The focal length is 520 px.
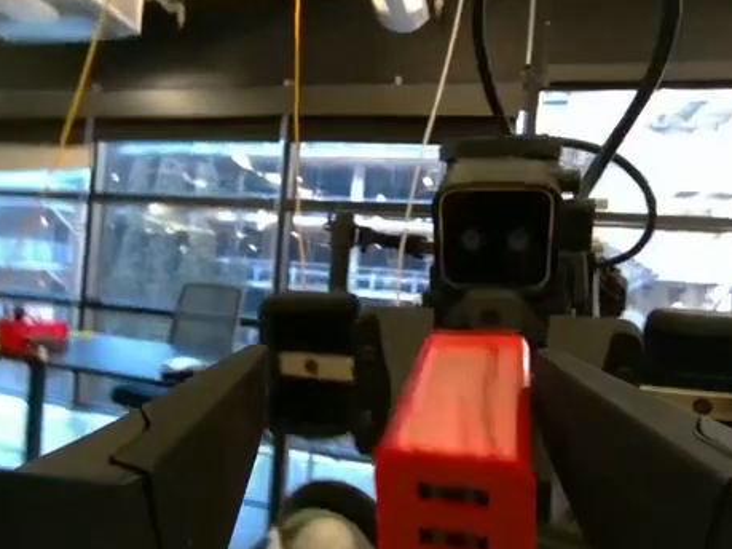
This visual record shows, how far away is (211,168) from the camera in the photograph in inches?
143.98

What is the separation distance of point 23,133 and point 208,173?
1.56 meters

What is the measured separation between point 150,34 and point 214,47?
52.0cm

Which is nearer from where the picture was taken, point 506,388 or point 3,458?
point 506,388

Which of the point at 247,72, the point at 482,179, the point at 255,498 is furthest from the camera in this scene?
the point at 247,72

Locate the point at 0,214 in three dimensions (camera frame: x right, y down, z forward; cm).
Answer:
(-285.2, -46.8, 391.6)

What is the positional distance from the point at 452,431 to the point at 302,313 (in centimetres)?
12.9

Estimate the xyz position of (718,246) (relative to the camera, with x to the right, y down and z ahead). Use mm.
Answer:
(2096, -166, 3109)

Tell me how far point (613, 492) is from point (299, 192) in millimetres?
3533

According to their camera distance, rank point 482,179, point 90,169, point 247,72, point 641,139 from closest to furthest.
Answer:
point 482,179
point 641,139
point 247,72
point 90,169

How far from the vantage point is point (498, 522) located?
79mm

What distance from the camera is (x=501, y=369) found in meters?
0.11

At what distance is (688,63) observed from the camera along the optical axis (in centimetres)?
301.0

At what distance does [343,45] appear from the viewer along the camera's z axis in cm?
335.2

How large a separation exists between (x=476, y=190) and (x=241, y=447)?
0.14 meters

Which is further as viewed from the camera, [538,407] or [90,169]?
[90,169]

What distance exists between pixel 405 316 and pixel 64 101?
14.260ft

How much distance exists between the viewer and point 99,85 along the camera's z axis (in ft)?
12.17

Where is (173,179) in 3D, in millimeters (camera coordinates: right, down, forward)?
(-1404, -690, 3712)

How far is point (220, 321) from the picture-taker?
10.262 feet

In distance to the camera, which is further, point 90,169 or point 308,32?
point 90,169

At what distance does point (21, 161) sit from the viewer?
387.6 centimetres

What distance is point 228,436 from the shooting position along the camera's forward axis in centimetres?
8.2
